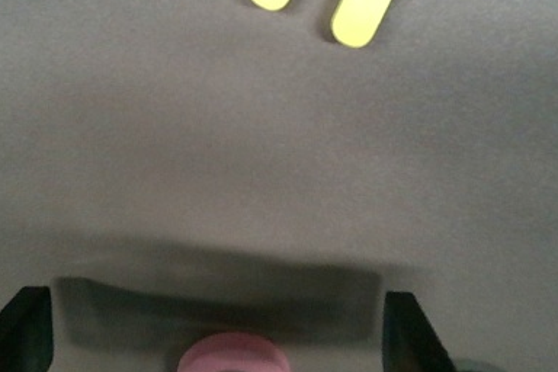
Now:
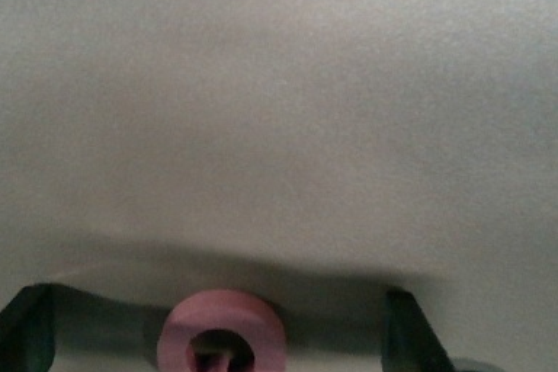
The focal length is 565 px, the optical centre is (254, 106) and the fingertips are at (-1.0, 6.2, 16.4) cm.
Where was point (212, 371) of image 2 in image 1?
out of view
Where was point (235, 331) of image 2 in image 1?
[244, 371]
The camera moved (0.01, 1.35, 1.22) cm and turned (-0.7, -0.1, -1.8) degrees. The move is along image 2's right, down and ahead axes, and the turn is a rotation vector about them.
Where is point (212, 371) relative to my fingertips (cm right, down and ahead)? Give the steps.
Same point in image 1: out of view, so can't triangulate
Depth by eye ≈ 14.5 cm
Right of the camera = (x - centre x) × depth / focal length = (212 - 254) × 14.5 / 565 = -1.1 cm
Down from the camera = (y - centre y) × depth / focal length = (371 - 106) × 14.5 / 565 = 6.8 cm
Offset = (right, down, depth) - fingertips = (-1.1, 6.8, 14.5) - (-1.0, 6.2, 16.4) = (-0.1, 0.6, -1.9) cm
Between the fingers? yes
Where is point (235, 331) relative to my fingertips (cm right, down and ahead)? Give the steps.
Same point in image 1: (244, 371)
Lens distortion: small
Corrected for the turn = (244, 371) rotated by (0.7, 0.1, 1.8) degrees = (237, 362)
Shift in y = 362 - 331 = 31 px
Pixels from centre = 362 - 106 = 256 px
Depth = (focal length × move down - pixels from centre × move ahead) / shift = (565 × 1.35 - 256 × 1.22) / 31 = (762.75 - 312.32) / 31 = 450.43 / 31 = 14.5 cm
Right of the camera = (x - centre x) × depth / focal length = (235 - 254) × 14.5 / 565 = -0.5 cm
Down from the camera = (y - centre y) × depth / focal length = (331 - 106) × 14.5 / 565 = 5.8 cm
Offset = (right, down, depth) - fingertips = (-0.5, 5.8, 14.5) - (-1.0, 6.2, 16.4) = (0.5, -0.4, -1.9) cm
Between the fingers? yes
